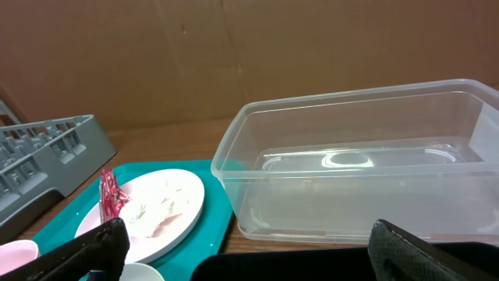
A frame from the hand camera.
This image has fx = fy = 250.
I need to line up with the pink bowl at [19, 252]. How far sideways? 29.4 cm to the left
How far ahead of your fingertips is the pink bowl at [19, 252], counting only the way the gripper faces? About 16.0 cm
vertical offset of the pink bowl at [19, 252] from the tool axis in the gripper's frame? 19.5 cm down
